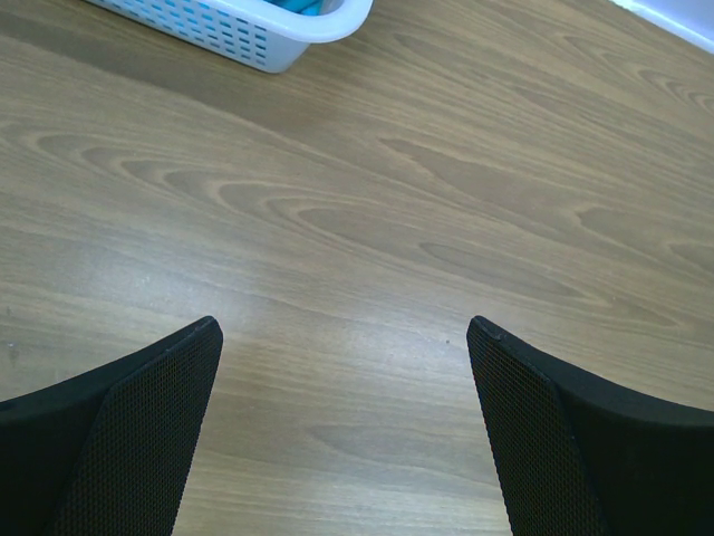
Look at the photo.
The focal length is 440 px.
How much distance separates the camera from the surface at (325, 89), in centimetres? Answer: 33.3
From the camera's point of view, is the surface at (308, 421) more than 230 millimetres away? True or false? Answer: True.
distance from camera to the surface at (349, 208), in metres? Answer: 0.325
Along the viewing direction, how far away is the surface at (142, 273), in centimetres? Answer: 27.9
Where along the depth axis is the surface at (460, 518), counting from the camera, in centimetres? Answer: 31.5
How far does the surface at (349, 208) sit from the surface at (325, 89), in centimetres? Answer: 9.4
